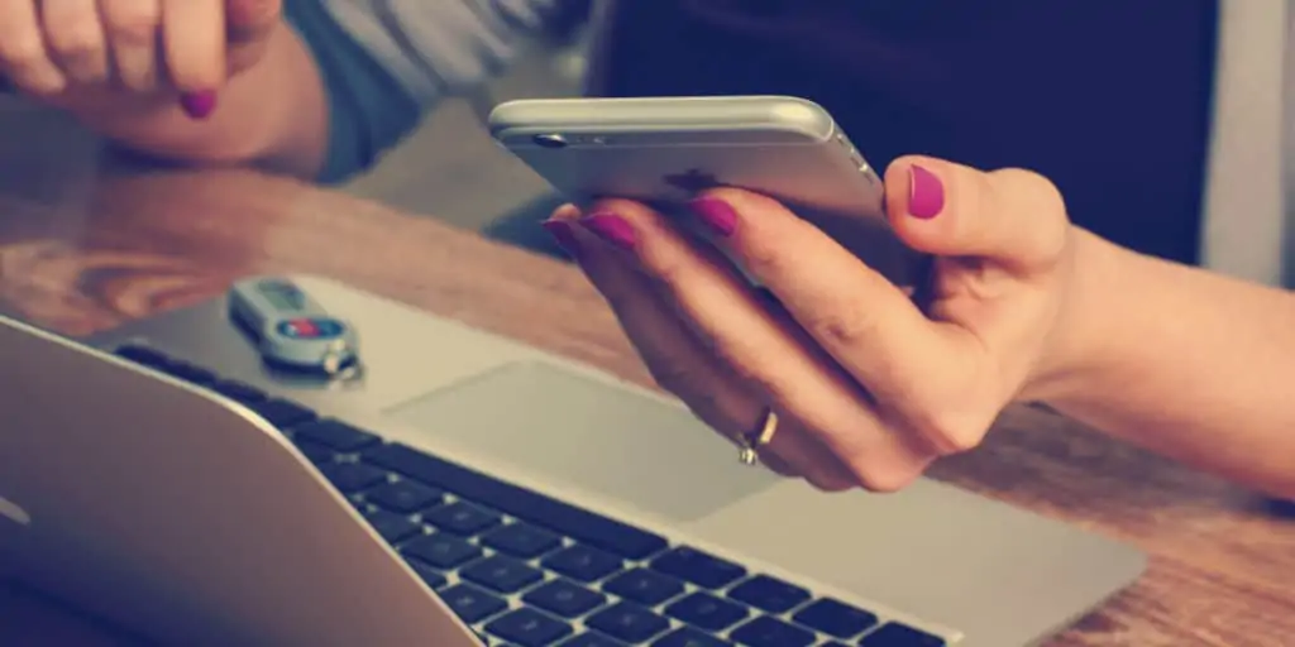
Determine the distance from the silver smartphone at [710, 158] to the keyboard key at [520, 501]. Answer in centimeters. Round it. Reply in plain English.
The actual distance between the silver smartphone at [710, 158] and the keyboard key at [520, 501] is close to 12 cm.
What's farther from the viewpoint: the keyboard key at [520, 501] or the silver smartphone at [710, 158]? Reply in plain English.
Between the keyboard key at [520, 501] and the silver smartphone at [710, 158], the more distant from the lens is the keyboard key.
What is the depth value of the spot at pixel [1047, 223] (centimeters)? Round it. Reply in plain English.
The estimated depth of the spot at pixel [1047, 223] from the camera is 55 cm.
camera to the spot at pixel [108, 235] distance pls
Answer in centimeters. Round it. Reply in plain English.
The depth of the spot at pixel [108, 235] is 79 cm.
